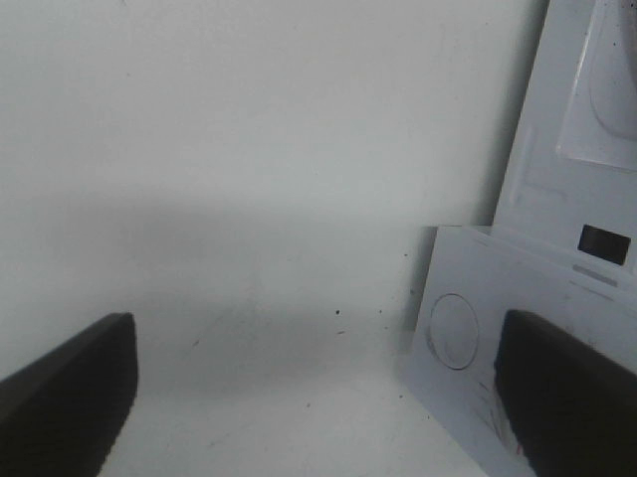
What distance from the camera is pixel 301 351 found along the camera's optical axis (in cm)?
26.9

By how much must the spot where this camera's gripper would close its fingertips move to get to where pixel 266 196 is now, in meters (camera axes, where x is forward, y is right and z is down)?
(0.120, -0.026, -0.043)

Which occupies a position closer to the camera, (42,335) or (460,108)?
(42,335)

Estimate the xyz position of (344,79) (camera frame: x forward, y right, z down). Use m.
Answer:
(0.241, 0.013, -0.068)

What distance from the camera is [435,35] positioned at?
25.3cm

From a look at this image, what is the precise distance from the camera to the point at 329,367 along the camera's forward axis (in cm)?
27.9

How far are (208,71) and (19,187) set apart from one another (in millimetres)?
90

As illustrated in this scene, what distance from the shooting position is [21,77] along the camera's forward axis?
194 mm

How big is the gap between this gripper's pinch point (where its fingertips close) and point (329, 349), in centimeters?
16.1

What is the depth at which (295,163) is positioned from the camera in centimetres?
24.2

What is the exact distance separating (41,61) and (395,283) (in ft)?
0.656

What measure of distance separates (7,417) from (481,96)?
25.7 centimetres

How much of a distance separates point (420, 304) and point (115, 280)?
0.166 metres

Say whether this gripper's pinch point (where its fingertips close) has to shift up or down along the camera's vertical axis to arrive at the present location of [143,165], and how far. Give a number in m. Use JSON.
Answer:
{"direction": "up", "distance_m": 0.055}

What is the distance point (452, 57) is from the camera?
0.260 m

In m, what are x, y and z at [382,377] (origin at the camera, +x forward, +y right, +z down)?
(0.294, 0.038, 0.093)

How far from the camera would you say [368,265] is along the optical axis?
0.272m

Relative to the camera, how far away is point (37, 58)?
19.4cm

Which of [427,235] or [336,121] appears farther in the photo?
[427,235]

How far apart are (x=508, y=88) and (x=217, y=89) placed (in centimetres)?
15.9

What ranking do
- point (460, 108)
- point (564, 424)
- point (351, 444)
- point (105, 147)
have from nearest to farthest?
point (564, 424), point (105, 147), point (460, 108), point (351, 444)

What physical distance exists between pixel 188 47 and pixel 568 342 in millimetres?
182

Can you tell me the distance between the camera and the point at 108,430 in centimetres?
10.5

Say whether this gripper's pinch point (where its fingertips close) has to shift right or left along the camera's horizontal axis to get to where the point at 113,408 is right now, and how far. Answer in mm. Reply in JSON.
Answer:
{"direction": "left", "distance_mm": 43}

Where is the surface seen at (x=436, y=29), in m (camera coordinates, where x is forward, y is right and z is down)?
(0.252, 0.059, -0.096)

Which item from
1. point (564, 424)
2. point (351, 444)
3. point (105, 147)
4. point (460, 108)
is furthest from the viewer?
point (351, 444)
